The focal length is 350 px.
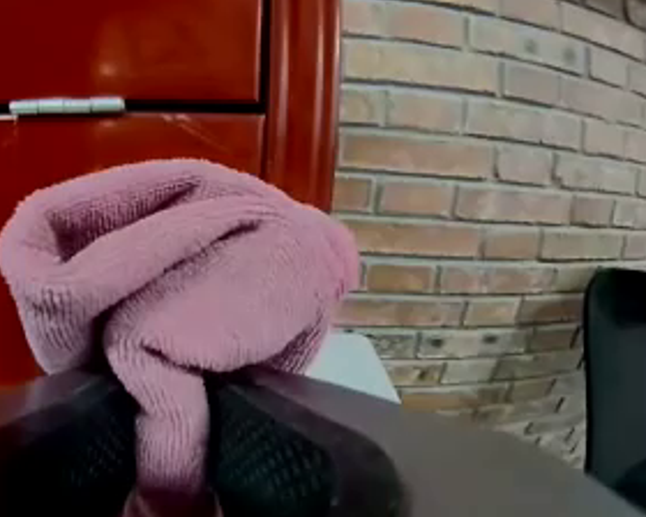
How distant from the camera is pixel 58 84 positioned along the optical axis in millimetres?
68

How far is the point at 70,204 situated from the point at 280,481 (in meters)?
0.085

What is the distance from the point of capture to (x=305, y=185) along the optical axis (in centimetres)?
10.1

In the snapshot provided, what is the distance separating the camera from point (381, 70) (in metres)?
0.429

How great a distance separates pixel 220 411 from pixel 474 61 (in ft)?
1.741

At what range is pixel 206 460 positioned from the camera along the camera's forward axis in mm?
95

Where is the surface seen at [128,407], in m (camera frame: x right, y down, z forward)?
(-0.048, 0.043, 0.083)

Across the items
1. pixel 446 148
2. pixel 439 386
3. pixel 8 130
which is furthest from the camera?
pixel 439 386

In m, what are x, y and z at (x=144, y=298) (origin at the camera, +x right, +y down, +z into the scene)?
(-0.042, 0.011, 0.078)

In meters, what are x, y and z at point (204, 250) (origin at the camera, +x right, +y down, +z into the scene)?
(-0.030, -0.001, 0.087)

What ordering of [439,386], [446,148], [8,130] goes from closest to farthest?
[8,130], [446,148], [439,386]

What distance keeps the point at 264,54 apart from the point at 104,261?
0.226 feet

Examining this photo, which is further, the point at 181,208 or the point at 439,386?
the point at 439,386

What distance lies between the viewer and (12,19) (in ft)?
0.182

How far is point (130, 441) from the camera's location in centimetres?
8.7

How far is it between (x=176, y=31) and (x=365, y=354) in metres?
0.487

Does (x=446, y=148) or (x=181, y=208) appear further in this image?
(x=446, y=148)

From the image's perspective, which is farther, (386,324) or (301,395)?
(386,324)

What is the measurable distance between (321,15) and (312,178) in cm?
4.7

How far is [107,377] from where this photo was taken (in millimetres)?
78

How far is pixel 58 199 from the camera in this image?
0.069 meters

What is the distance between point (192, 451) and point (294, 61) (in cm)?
11.1

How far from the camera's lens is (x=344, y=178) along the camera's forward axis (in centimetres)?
46.4
